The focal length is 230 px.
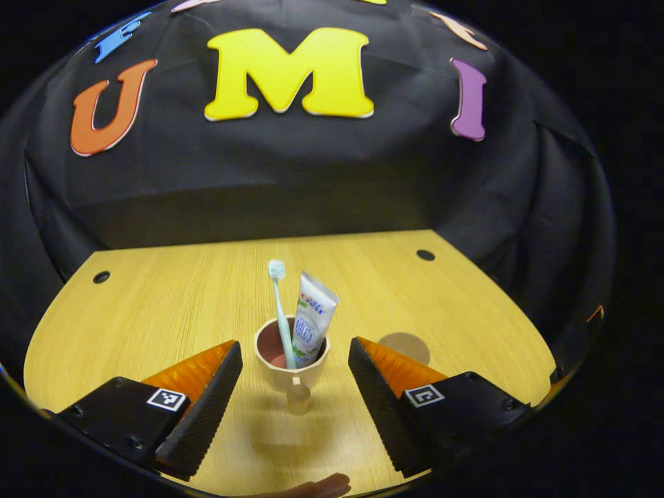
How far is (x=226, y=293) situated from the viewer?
13.92 inches

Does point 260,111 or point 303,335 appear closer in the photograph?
point 303,335

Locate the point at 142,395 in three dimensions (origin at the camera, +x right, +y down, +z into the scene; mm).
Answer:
(-72, 68, 43)

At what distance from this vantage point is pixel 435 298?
0.406m

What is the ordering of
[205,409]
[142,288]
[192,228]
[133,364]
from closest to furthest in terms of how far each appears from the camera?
[205,409]
[133,364]
[142,288]
[192,228]

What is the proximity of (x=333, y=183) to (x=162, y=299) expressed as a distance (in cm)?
43.6

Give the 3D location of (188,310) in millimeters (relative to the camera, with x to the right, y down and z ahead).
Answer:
(-235, 118, 298)

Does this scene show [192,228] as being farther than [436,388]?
Yes

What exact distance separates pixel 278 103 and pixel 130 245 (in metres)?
0.554

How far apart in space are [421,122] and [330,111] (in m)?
0.209

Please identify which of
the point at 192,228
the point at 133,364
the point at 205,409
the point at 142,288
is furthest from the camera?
the point at 192,228

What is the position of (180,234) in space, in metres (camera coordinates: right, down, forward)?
(-0.363, -0.045, 0.445)

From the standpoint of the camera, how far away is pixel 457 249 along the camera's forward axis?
2.238 ft

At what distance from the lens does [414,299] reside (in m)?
0.398

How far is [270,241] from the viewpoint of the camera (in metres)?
0.543

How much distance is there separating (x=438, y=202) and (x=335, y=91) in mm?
416

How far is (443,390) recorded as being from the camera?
69 millimetres

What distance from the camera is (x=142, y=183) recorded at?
33.7cm

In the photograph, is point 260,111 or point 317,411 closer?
point 317,411

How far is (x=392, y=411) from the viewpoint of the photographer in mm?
69

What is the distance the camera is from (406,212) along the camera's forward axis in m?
0.565

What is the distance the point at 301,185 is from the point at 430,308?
38.0 cm

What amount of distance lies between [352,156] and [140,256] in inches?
22.71
